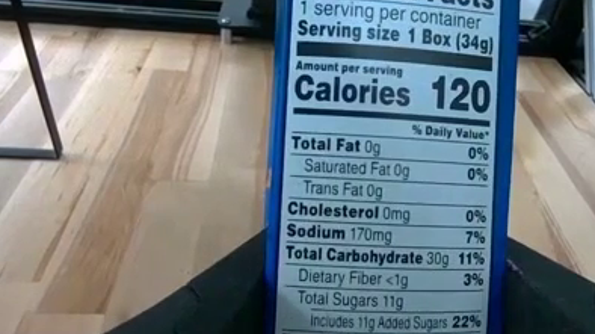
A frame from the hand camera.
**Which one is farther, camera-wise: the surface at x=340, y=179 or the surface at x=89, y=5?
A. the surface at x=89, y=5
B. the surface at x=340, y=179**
A

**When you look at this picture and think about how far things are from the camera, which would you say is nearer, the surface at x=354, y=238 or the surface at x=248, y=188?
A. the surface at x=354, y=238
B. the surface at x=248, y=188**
A

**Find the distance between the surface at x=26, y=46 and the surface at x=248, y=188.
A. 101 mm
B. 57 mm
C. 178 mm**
C

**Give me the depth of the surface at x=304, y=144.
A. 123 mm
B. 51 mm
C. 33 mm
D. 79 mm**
D

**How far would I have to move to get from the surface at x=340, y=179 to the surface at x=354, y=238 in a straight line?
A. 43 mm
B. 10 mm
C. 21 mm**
B

